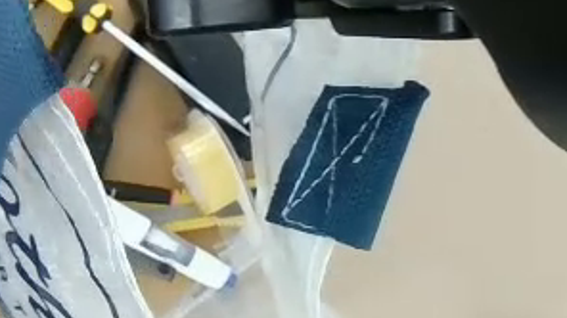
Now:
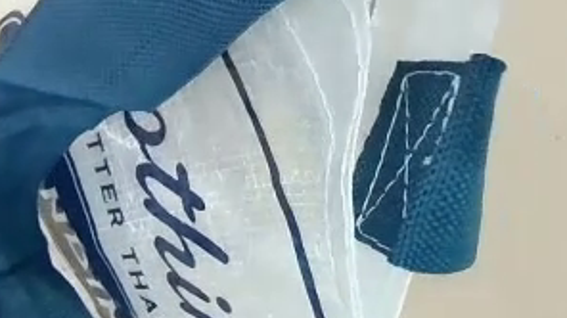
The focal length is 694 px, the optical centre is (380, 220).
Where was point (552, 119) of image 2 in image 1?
[470, 123]
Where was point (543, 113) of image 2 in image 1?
[460, 118]
